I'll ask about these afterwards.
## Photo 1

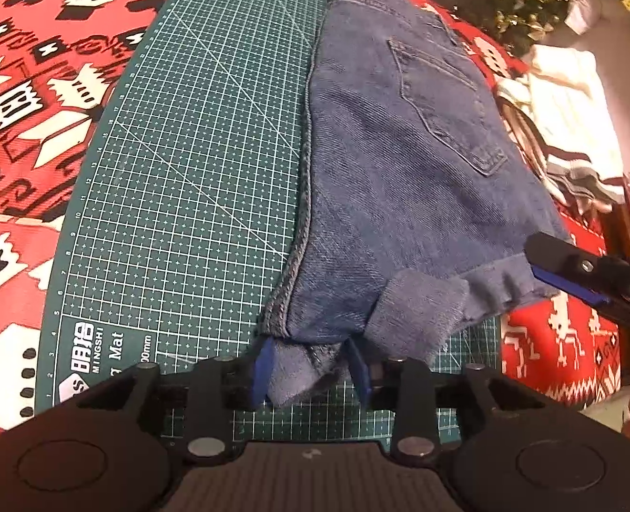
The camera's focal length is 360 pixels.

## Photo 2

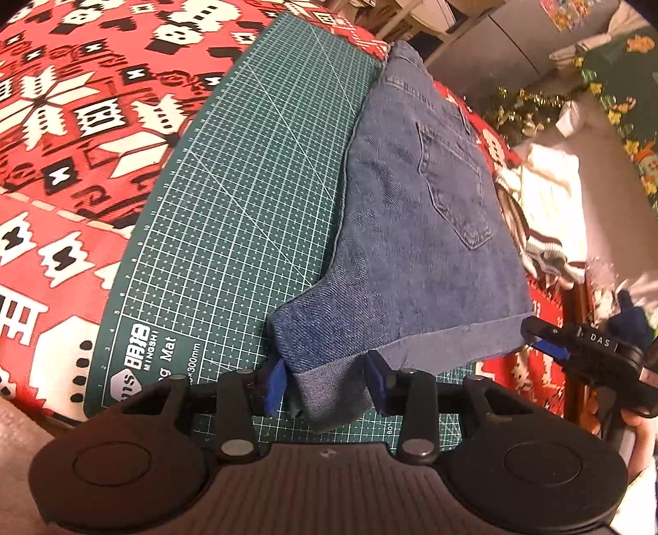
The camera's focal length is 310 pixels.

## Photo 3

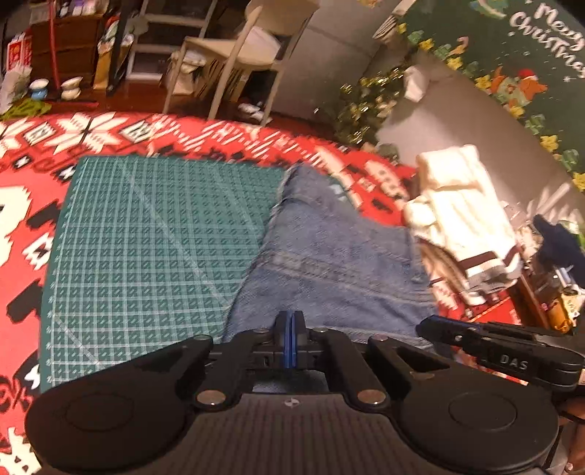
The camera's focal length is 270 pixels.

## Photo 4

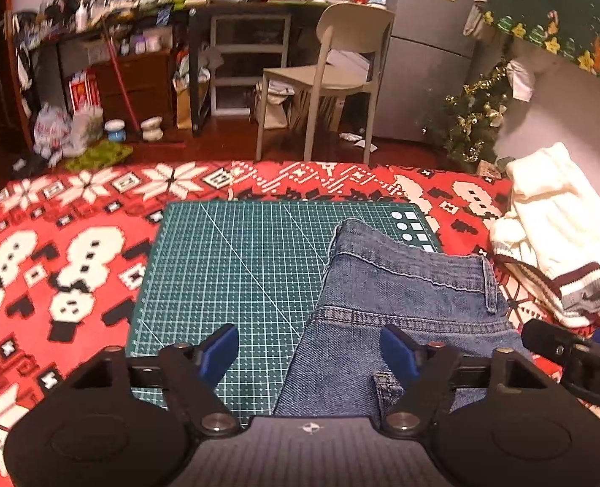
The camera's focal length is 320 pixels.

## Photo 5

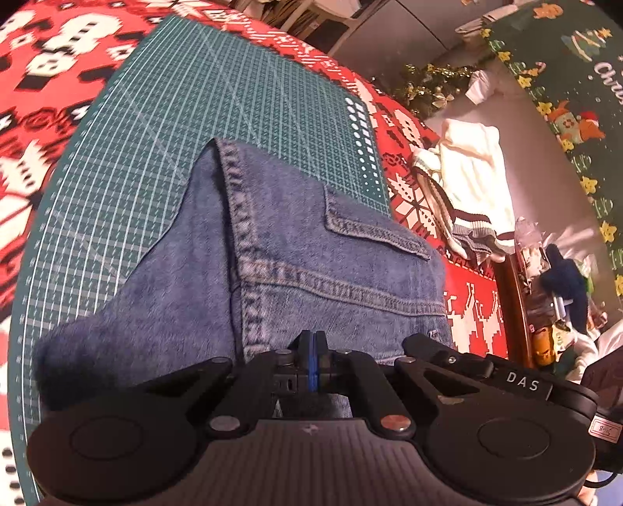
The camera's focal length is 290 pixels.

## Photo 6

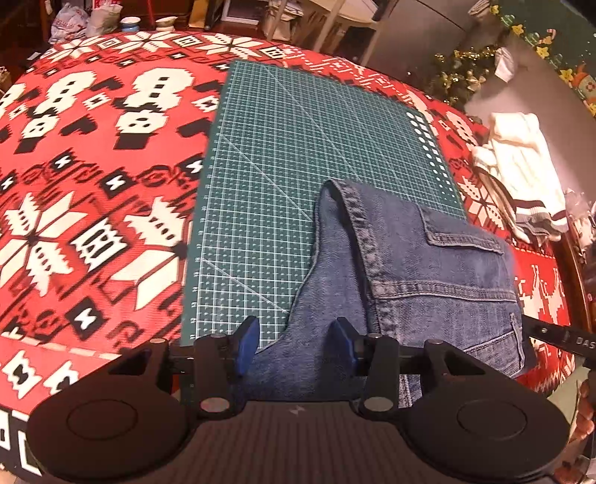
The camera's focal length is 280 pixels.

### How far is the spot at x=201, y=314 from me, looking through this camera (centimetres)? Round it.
16

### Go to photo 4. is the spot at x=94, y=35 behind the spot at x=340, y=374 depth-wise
Yep.

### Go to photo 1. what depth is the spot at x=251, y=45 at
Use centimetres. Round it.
23

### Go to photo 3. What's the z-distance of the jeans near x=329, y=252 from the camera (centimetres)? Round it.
19

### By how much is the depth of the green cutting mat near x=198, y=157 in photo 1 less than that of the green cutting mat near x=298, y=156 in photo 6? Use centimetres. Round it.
5

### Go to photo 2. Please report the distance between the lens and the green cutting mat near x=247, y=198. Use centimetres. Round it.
19

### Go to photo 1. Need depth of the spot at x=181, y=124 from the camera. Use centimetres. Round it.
19

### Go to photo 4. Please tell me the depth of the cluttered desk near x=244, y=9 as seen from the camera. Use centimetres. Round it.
128

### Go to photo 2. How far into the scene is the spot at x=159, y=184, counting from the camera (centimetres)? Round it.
16

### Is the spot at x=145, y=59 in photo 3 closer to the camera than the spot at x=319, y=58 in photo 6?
Nope.

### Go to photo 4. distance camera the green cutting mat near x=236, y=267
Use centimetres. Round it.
28

